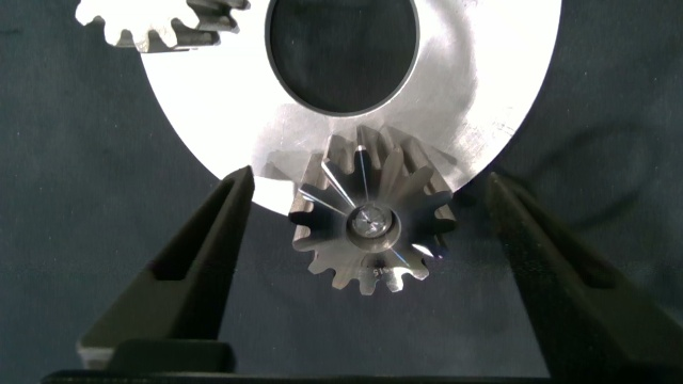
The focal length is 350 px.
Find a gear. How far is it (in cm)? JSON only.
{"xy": [366, 206], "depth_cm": 10.8}
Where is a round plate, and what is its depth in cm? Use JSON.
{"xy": [459, 106], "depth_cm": 12.3}
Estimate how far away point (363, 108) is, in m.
0.129
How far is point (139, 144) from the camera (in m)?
0.139
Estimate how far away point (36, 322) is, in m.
0.182
